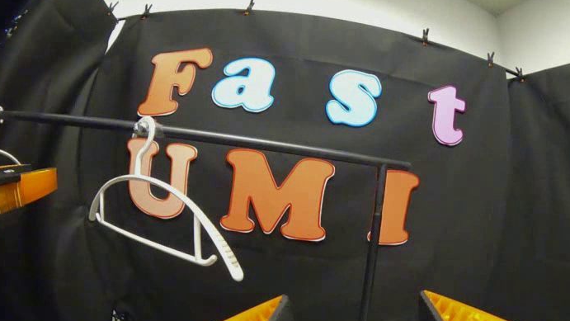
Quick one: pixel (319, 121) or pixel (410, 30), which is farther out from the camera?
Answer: pixel (410, 30)
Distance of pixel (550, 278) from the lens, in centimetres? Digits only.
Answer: 57.7
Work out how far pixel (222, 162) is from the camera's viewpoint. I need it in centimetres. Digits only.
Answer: 93.7
